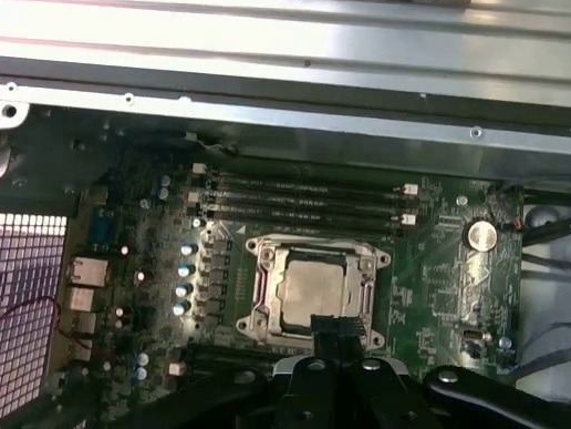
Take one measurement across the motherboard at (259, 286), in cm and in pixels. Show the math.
Real size ≈ 30.8 cm
Opposite edges: (70, 286), (518, 286)
Apparent size = 518 - 70 = 448 px
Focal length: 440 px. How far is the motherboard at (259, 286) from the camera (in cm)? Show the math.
Distance = focal length * real size / apparent size = 440 * 30.8 / 448 = 30.2 cm
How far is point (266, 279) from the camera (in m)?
0.309
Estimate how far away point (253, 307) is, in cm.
30.7
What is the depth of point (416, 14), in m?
0.361
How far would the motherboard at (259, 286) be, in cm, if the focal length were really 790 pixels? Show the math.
Distance = focal length * real size / apparent size = 790 * 30.8 / 448 = 54.3 cm
